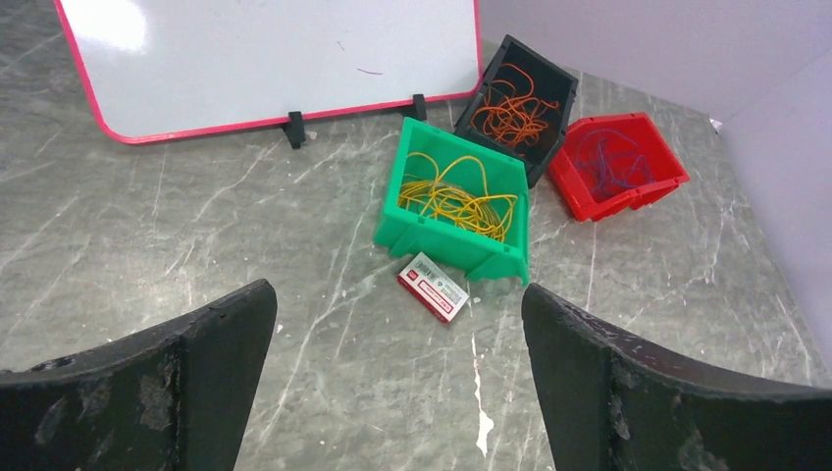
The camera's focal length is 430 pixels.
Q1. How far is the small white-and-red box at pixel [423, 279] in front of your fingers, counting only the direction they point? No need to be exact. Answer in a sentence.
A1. The along-axis distance from the fingertips to the small white-and-red box at pixel [423, 279] works out to 16 cm.

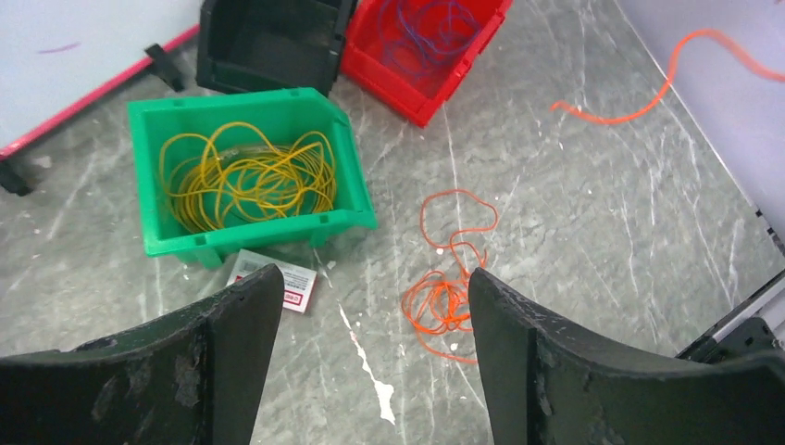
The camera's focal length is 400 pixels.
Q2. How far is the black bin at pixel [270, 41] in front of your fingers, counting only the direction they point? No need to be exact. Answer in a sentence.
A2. The along-axis distance from the fingertips to the black bin at pixel [270, 41] works out to 35 cm.

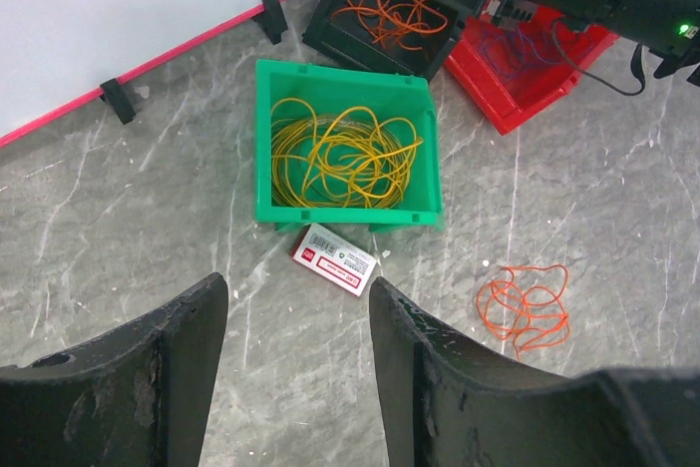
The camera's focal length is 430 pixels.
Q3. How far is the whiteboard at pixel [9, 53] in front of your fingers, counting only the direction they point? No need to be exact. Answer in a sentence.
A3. The along-axis distance from the fingertips to the whiteboard at pixel [9, 53] works out to 20 cm.

